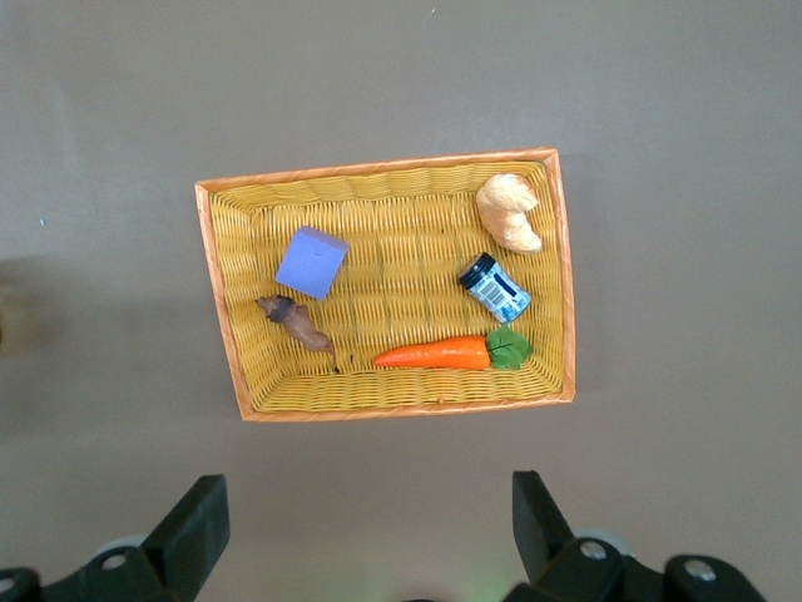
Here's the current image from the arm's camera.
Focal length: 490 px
Operator: how far and which way, in camera directions (left/right, up/down, forward/back), is the basket at (405, 216) from the block at (316, 253)? (in centimetres)
Robot: right: 9.8, then up: 5.0, then forward: 5.0
Operator: Does the basket at (405, 216) exceed the width that fits between gripper fingers opened to 20 centimetres?
Robot: Yep
